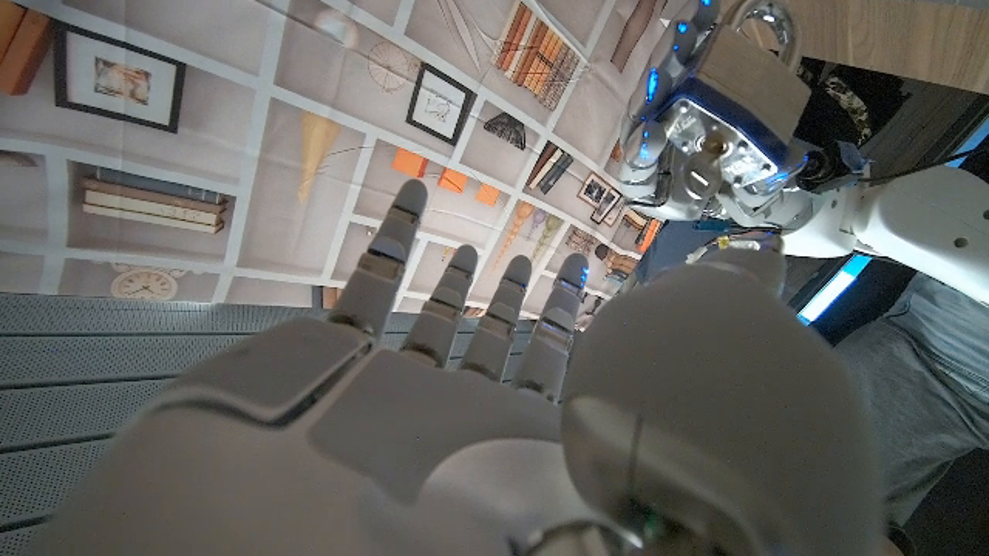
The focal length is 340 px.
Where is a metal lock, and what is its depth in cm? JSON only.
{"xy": [739, 98], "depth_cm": 13.6}
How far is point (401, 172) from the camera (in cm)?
66.8
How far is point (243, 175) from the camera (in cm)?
55.6
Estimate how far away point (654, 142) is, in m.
0.15
